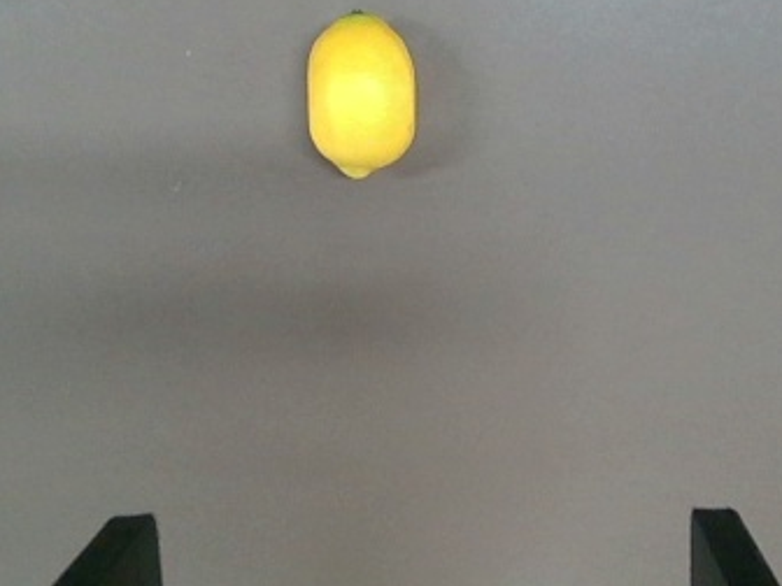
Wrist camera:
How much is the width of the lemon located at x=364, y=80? It's about 0.057 metres across.
